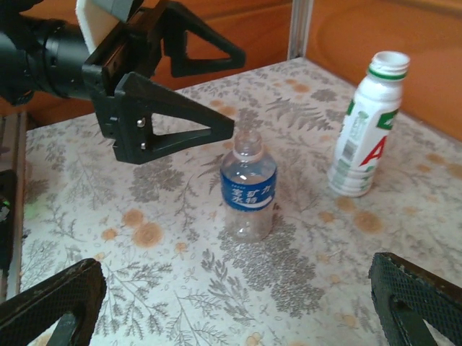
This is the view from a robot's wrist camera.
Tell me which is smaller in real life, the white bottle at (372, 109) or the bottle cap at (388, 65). the bottle cap
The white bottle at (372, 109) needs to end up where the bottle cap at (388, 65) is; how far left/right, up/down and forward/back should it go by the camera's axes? right 0.5 cm, up 4.2 cm and back 2.4 cm
